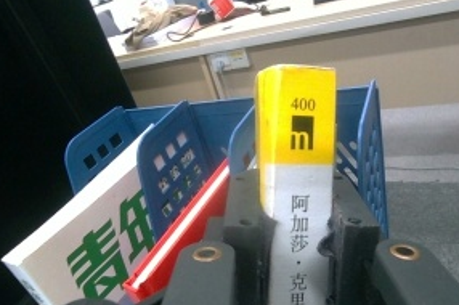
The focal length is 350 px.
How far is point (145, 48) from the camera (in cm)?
160.5
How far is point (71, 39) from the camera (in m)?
1.22
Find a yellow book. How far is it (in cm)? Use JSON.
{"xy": [294, 87], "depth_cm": 8.2}
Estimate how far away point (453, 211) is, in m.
1.33
